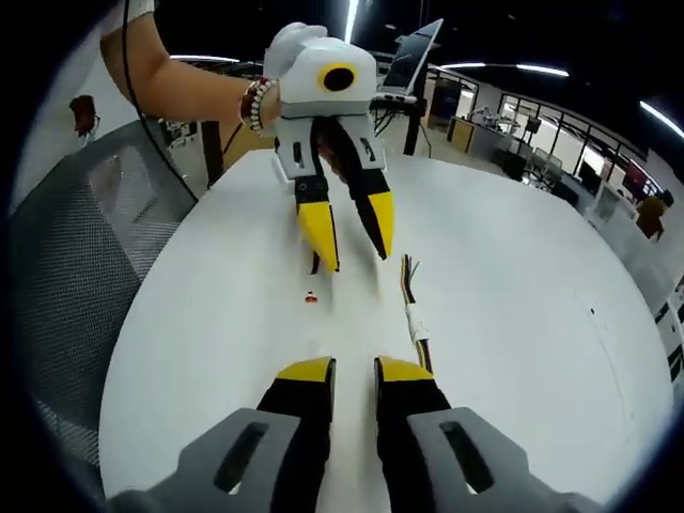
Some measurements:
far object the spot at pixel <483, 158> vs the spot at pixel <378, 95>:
The spot at pixel <483, 158>.
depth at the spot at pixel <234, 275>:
19.1 cm.
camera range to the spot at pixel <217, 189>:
31.4 cm.
